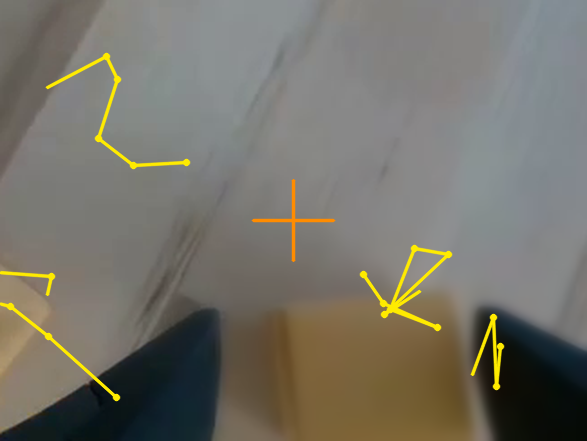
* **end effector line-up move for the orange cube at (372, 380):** Right: 0.2 centimeters, down: 0.4 centimeters.
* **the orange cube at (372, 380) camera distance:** 10.2 centimeters.
